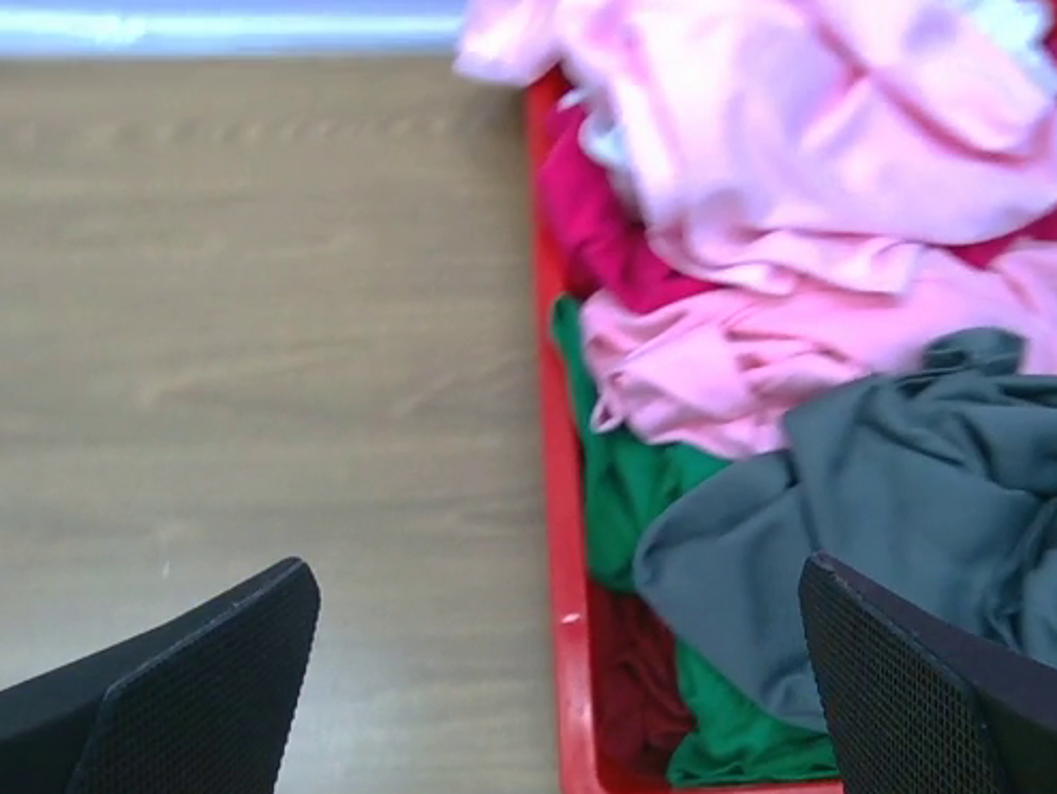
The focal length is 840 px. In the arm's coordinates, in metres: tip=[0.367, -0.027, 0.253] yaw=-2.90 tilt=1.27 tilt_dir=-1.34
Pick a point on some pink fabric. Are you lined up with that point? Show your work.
Pink fabric: pixel (705, 371)
Where the gripper would land if it went straight down: (564, 698)
Offset right in the picture ≈ 0.055 m
Offset up in the picture ≈ 0.117 m
Picture right, in the arm's axes = (cos(yaw), sin(yaw)) = (cos(-2.90), sin(-2.90)) = (-0.971, -0.239)
Picture up, in the arm's axes = (-sin(yaw), cos(yaw)) = (0.239, -0.971)
Move = offset right × picture right + offset up × picture up = 0.055 × (-0.971, -0.239) + 0.117 × (0.239, -0.971) = (-0.025, -0.127) m
Goal = tip + move = (0.367, -0.027) + (-0.025, -0.127) = (0.342, -0.154) m
Distance to move = √((-0.025)² + (-0.127)²) = 0.129 m
Lined up (within 0.02 m)? 0.129 ≥ 0.02, so no
